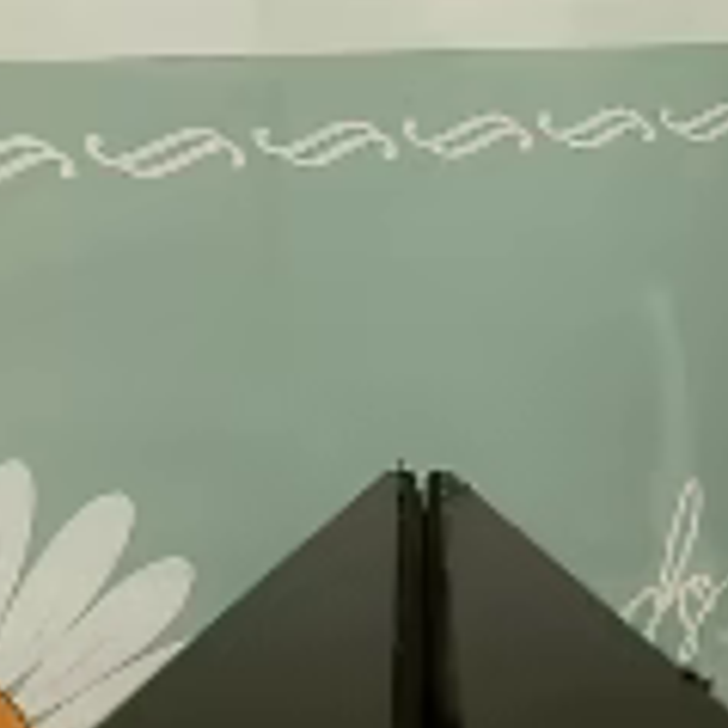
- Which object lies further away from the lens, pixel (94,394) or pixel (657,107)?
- pixel (657,107)
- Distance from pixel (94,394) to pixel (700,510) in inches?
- about 6 in
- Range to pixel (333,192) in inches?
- about 12 in
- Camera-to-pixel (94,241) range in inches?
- about 11 in
